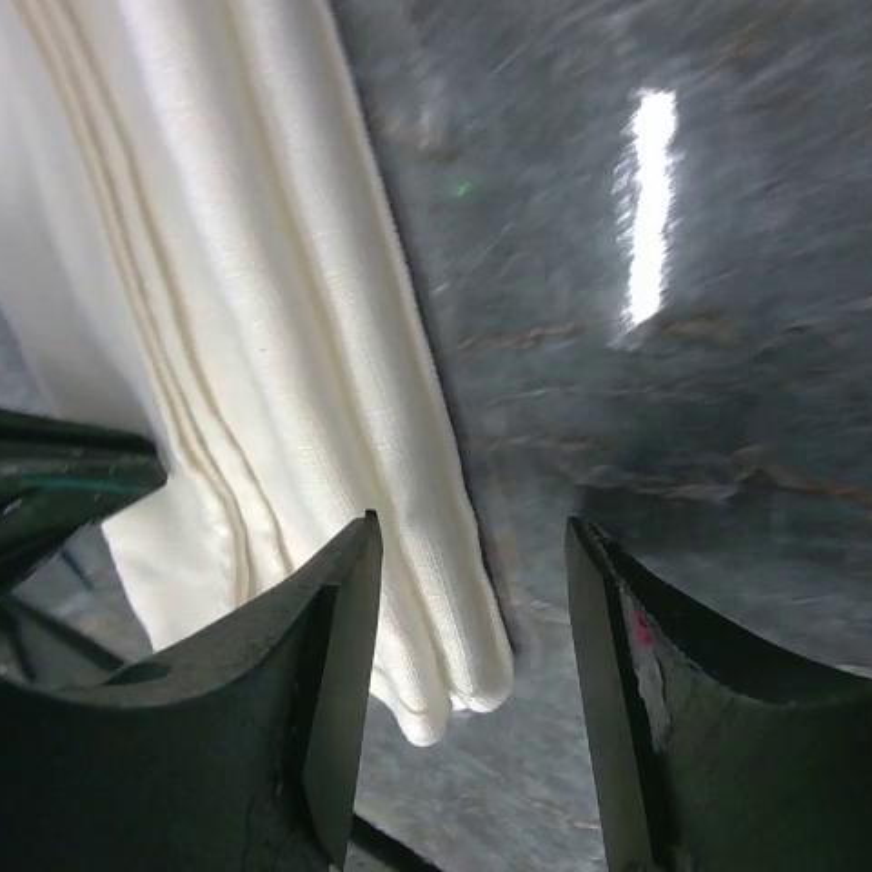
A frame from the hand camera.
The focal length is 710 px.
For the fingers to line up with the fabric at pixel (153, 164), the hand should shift 7.9 centimeters to the left.
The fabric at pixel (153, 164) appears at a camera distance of 17.4 centimeters.
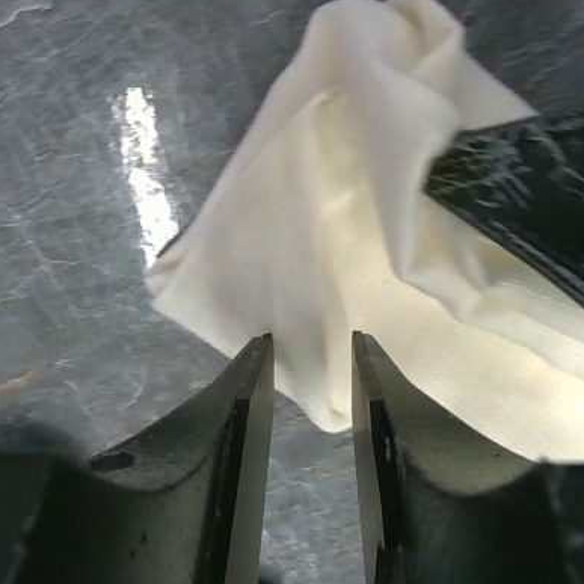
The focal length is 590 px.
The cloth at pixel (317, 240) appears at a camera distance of 16.2 centimeters.
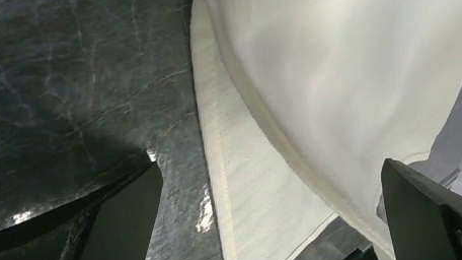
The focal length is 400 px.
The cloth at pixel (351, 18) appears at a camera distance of 18.1 centimeters.
